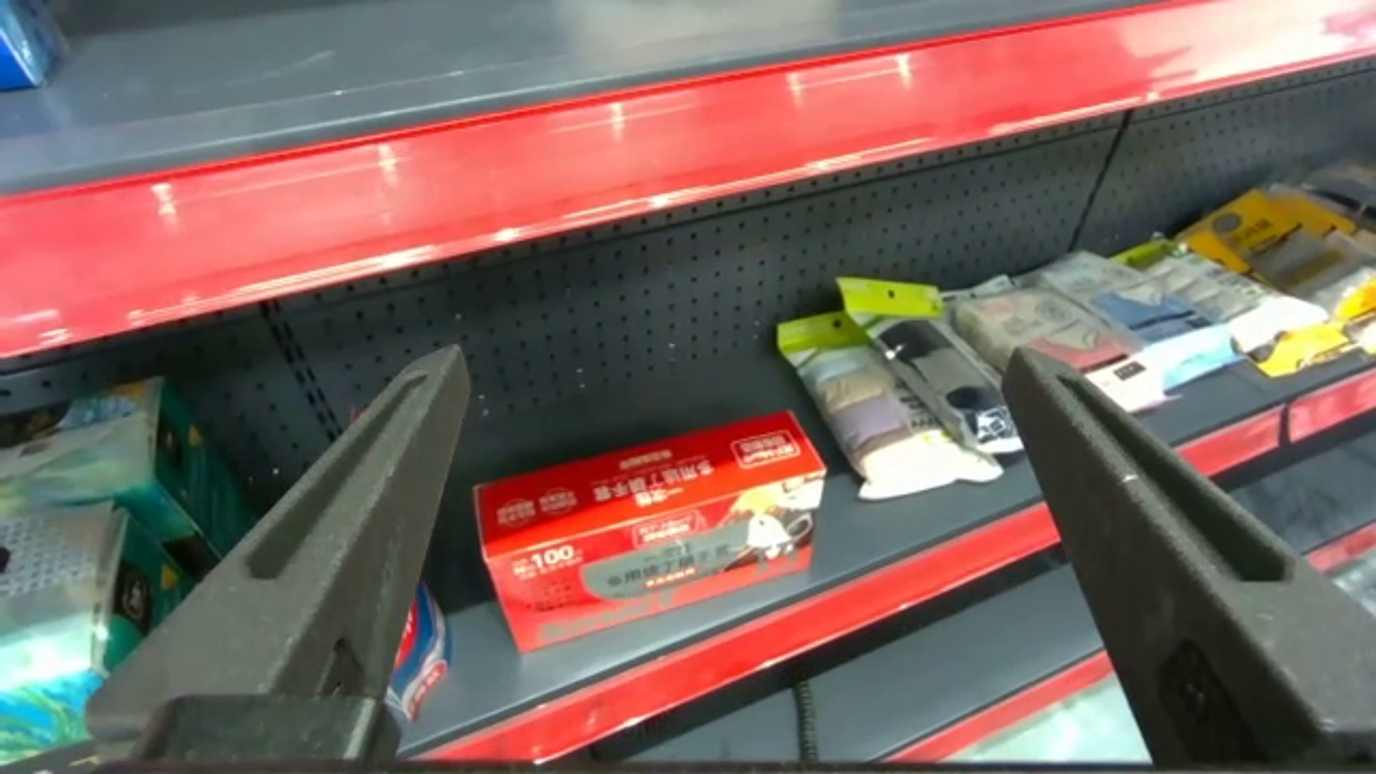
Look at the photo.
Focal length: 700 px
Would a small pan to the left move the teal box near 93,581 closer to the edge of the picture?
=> no
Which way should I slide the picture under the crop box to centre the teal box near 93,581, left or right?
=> right
